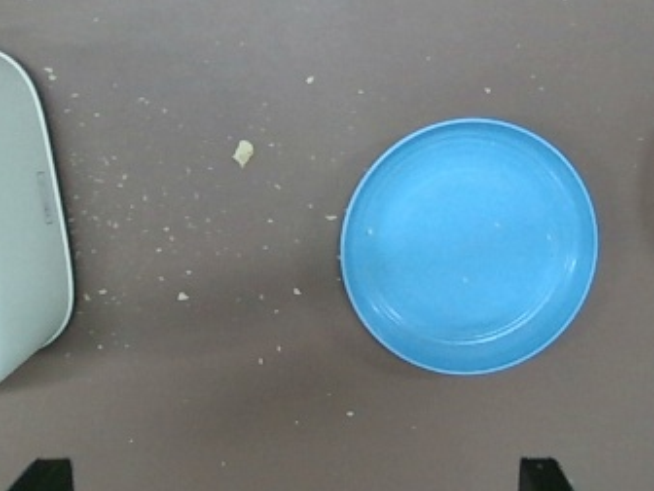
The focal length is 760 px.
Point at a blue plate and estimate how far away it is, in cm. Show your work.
Location: (468, 236)
Opposite edges: (341, 246), (596, 246)
Size in the image = 596 - 341 = 255 px
True size ≈ 19.9 cm
Distance = focal length · true size / size in the image = 760 · 19.9 / 255 = 59.3 cm
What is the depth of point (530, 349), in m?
0.60
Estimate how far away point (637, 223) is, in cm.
61.0
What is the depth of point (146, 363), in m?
0.60
